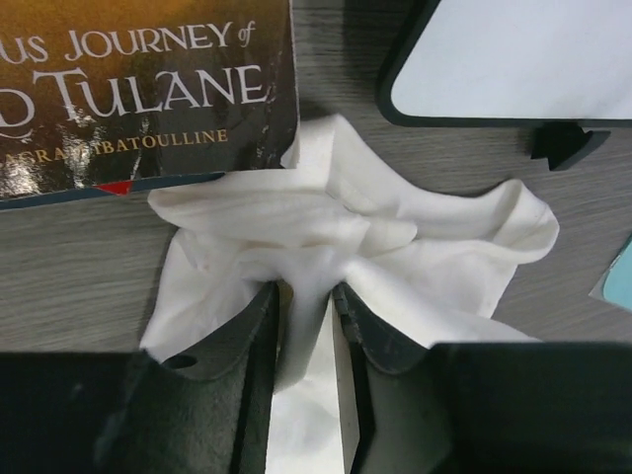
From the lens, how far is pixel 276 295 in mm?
132

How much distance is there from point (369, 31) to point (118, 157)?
120 mm

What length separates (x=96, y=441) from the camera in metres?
0.03

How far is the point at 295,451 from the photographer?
17.6 cm

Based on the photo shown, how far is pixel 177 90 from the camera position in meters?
0.09

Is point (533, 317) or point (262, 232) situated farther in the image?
point (533, 317)

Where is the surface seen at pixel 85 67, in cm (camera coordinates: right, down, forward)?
(-5.2, -3.9, 8.7)

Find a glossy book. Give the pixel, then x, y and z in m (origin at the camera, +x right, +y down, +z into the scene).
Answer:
(139,89), at (-0.042, -0.035, 0.091)

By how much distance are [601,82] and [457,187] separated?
0.08 metres

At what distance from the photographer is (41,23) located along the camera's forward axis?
8.1 centimetres

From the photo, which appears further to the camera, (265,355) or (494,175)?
(494,175)

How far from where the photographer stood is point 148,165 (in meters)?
0.10

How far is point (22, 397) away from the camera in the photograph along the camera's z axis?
0.03 metres

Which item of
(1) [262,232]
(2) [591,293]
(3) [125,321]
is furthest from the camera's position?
(2) [591,293]

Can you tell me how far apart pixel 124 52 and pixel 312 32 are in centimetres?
9.0

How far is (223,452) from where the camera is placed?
6.2 cm

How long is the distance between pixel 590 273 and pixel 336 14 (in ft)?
0.99

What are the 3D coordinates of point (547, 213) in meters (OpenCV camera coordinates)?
(0.144, -0.016, 0.240)
